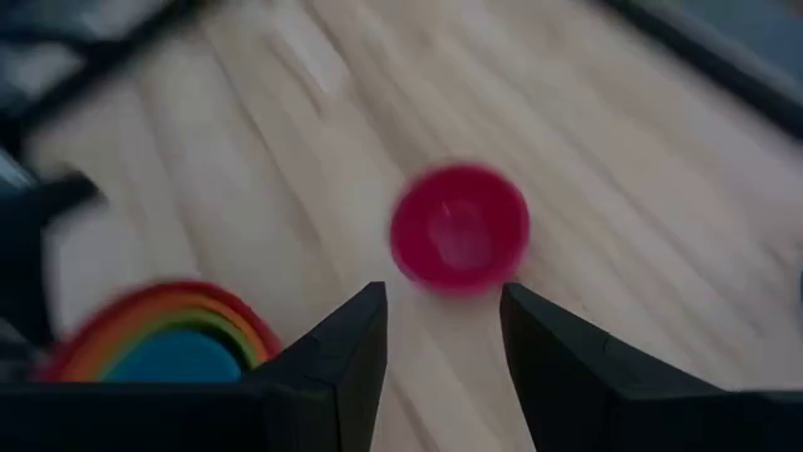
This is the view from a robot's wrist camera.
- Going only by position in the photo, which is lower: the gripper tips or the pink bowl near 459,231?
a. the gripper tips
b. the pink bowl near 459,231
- a
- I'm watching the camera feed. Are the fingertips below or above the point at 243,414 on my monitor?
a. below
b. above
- b
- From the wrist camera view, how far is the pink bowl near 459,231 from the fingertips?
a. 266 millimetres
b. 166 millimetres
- a
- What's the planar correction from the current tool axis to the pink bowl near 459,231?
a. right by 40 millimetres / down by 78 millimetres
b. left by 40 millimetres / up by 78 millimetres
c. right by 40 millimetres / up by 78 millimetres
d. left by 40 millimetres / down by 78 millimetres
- a
